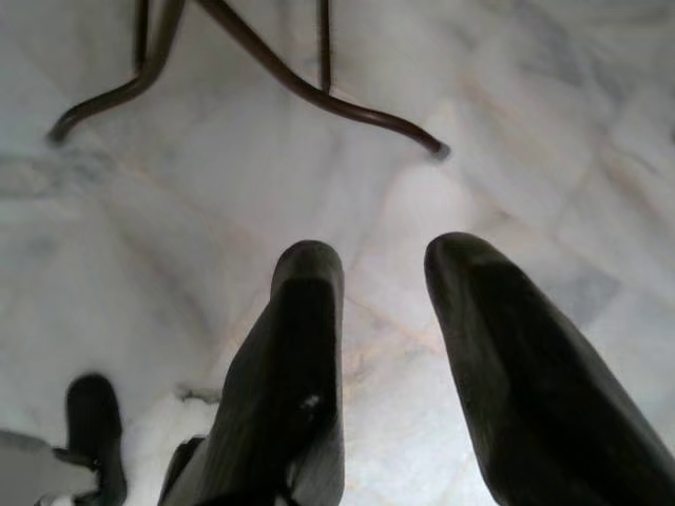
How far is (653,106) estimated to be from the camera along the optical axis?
2.710 ft

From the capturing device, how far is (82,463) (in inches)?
20.49

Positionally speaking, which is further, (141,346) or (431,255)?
(141,346)

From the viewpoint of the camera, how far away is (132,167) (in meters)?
0.661

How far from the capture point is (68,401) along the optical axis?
0.594 m

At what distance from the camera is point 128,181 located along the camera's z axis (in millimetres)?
657

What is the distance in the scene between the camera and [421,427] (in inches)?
25.01

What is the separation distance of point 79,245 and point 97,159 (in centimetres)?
13.7

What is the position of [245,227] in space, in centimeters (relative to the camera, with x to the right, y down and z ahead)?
(-14.5, -3.1, 65.6)

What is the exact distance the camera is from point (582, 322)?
2.223 ft

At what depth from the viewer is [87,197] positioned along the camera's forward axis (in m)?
0.650

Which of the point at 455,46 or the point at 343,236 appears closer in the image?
the point at 343,236

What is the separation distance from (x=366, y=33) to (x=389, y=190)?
1.050 feet

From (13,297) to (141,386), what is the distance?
0.233m

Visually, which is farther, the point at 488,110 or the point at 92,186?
the point at 488,110

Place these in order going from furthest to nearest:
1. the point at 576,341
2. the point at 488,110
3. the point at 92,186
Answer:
1. the point at 488,110
2. the point at 92,186
3. the point at 576,341

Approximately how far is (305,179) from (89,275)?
0.357 m

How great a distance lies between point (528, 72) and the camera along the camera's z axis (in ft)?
2.666

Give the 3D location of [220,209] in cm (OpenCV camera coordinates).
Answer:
(-18.3, -5.9, 65.8)

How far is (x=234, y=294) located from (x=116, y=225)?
0.693 ft

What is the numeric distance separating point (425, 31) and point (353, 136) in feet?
0.951

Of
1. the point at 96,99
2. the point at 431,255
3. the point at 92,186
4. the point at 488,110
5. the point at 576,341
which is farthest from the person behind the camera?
the point at 488,110

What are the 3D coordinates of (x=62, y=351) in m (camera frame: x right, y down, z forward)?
(-0.403, 0.153, 0.612)
